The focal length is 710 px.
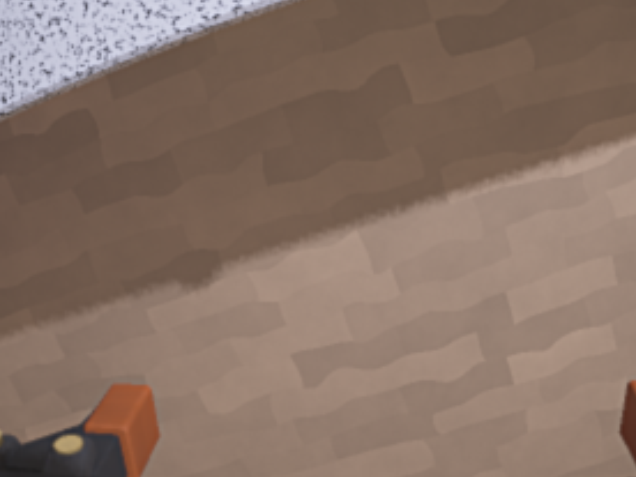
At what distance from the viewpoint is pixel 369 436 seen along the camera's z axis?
945mm

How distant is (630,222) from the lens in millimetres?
832

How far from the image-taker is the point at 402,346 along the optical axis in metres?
0.90

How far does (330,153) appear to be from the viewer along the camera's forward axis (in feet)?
2.75

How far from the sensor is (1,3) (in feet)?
0.70

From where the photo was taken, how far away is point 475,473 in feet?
3.12

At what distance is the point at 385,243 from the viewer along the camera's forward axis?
0.86 metres

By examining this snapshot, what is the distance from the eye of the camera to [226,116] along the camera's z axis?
2.736 ft
